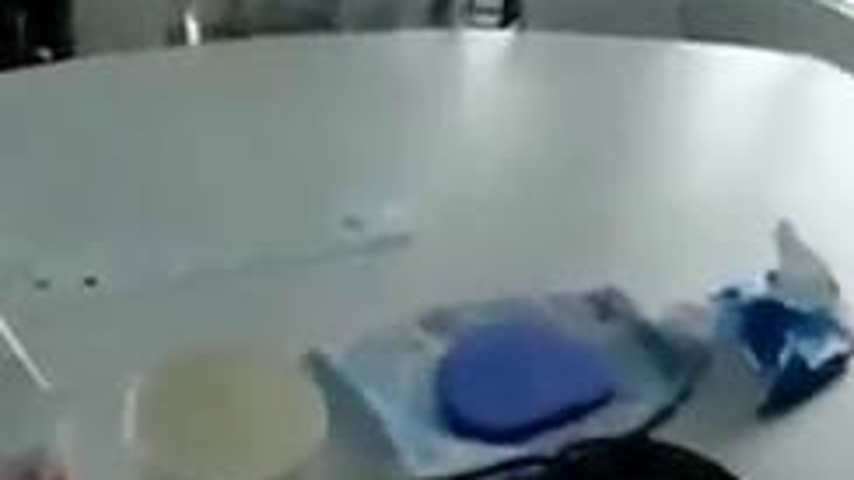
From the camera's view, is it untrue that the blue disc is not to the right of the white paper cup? Yes.
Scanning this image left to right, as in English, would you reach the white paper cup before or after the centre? Before.
